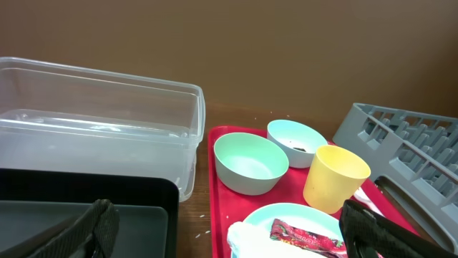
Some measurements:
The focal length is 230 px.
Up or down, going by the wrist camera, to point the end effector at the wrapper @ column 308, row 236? Down
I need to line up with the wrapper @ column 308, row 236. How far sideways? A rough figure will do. 10 centimetres right
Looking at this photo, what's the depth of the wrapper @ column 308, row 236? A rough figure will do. Around 29 centimetres
